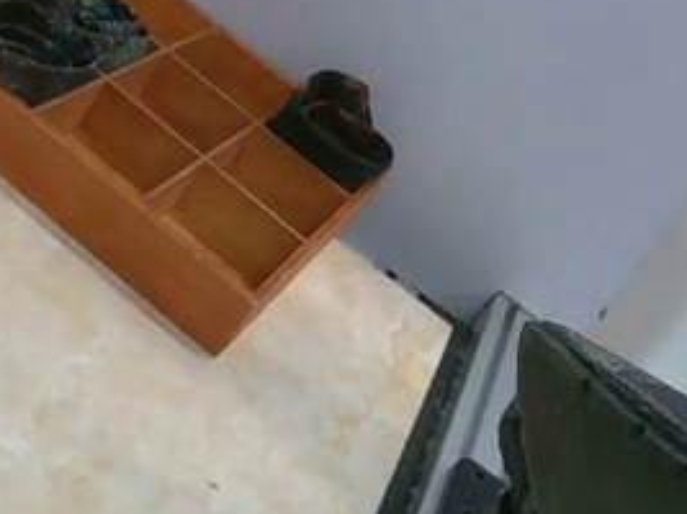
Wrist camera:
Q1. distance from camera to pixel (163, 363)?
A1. 0.62 meters, roughly.

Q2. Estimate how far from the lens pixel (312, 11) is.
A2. Somewhere near 0.84 meters.

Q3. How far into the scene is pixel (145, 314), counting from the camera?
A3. It's about 0.64 meters away.

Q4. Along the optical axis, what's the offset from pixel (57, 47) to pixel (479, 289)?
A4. by 0.21 meters

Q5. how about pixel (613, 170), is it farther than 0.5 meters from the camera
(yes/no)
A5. yes

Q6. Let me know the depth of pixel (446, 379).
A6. Around 0.79 meters.

